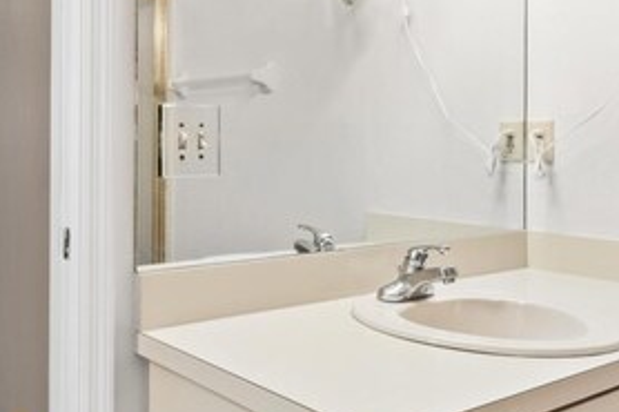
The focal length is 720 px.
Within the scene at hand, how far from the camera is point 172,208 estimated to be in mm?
1291

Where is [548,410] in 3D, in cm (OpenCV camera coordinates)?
(31, 27, 110)

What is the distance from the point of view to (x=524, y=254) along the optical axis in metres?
2.07

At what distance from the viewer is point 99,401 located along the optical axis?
1.22 meters

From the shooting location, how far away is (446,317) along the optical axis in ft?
5.13

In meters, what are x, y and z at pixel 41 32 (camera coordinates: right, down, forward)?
(-0.55, -0.35, 1.37)

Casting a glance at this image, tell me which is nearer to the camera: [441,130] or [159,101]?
[159,101]

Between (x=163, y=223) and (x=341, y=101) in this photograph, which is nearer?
(x=163, y=223)

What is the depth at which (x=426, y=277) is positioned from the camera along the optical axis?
1518mm

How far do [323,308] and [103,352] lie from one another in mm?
463

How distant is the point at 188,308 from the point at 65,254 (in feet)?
0.79

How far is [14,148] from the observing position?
5.00ft

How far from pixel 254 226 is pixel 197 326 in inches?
9.7

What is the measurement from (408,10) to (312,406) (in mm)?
1130

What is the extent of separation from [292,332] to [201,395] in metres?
0.21

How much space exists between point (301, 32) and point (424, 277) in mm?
555

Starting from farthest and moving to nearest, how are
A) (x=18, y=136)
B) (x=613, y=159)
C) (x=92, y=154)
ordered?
(x=613, y=159) > (x=18, y=136) > (x=92, y=154)

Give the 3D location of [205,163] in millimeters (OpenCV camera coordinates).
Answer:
(-198, -80, 1341)

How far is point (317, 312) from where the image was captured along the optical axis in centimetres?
144

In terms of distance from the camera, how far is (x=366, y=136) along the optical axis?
1.71m

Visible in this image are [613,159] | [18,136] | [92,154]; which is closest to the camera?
[92,154]

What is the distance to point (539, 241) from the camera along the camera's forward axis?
2.05 metres

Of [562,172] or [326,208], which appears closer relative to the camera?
[326,208]
